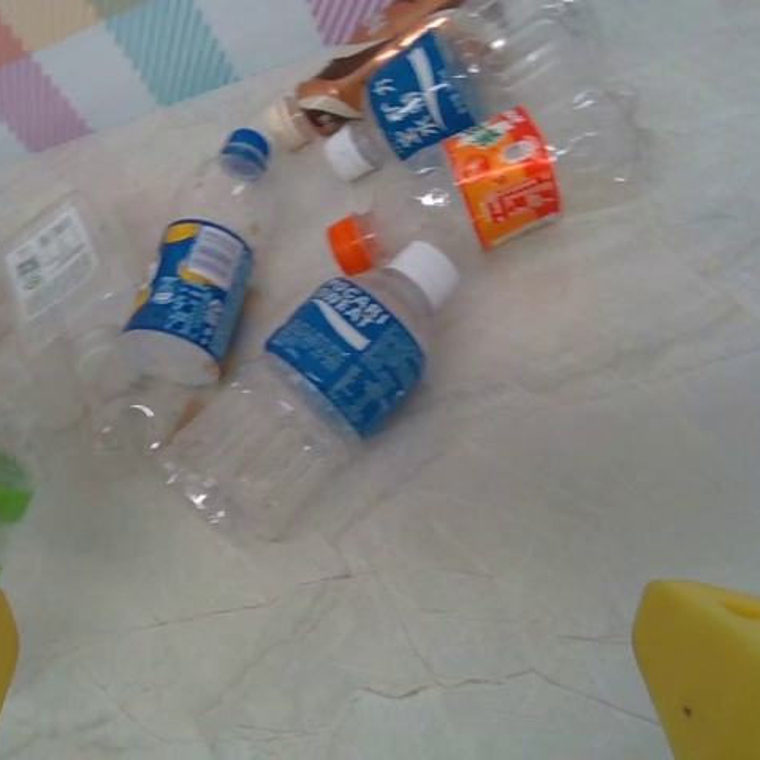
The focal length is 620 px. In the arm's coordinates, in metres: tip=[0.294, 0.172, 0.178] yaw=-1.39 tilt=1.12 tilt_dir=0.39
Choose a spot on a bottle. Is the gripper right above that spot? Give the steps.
Bottle: pixel (339, 368)
Going straight down, the gripper lands at: (508, 732)
Offset right in the picture: about -0.035 m
Offset up in the picture: about 0.128 m
Picture right, in the arm's axes = (cos(yaw), sin(yaw)) = (cos(-1.39), sin(-1.39)) = (0.180, -0.984)
Picture up, in the arm's axes = (-sin(yaw), cos(yaw)) = (0.984, 0.180)
Move = offset right * picture right + offset up * picture up = -0.035 * (0.180, -0.984) + 0.128 * (0.984, 0.180) = (0.120, 0.057) m
Goal = tip + move = (0.294, 0.172) + (0.120, 0.057) = (0.414, 0.229) m
Distance to move = sqrt(0.120^2 + 0.057^2) = 0.133 m
Lined up (within 0.02 m)? 0.133 >= 0.02, so no
